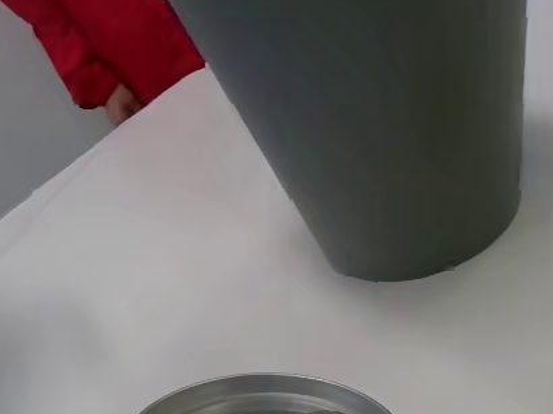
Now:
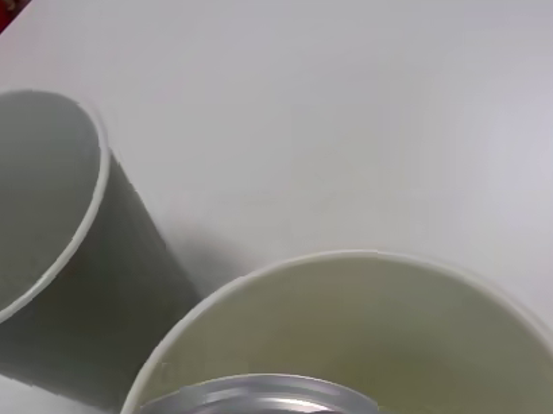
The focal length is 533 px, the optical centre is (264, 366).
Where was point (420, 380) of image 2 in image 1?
out of view
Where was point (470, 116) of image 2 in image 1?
out of view
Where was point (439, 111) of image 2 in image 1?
out of view
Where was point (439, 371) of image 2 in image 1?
out of view
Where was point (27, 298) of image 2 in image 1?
out of view
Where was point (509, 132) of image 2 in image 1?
out of view
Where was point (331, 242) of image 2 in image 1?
out of view
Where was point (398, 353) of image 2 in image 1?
out of view
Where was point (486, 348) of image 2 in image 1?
out of view
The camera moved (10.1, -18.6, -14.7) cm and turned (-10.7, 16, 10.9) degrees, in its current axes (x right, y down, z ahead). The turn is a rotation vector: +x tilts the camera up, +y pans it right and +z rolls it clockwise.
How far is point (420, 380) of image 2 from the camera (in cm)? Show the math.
In image 1: out of view, so can't triangulate
Estimated depth ≈ 34.3 cm
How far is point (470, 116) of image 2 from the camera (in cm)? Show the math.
In image 1: out of view, so can't triangulate
Estimated depth ≈ 54.0 cm
